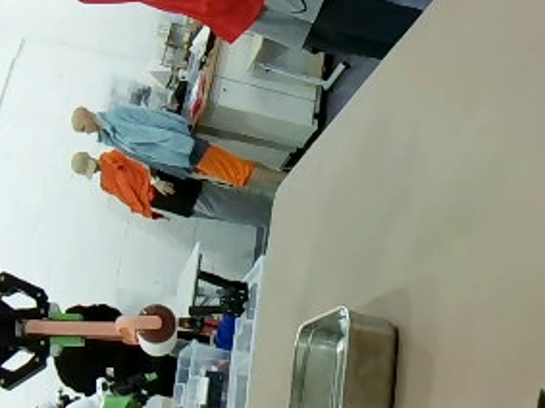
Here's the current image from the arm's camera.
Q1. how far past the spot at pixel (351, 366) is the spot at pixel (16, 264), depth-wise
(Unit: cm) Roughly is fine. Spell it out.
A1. four hundred forty-nine centimetres

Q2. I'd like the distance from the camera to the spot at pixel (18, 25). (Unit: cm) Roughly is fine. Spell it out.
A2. five hundred forty centimetres

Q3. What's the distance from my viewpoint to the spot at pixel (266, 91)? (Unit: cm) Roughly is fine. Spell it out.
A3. four hundred seventy-eight centimetres

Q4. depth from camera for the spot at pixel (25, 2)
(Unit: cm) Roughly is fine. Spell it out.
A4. five hundred seventeen centimetres

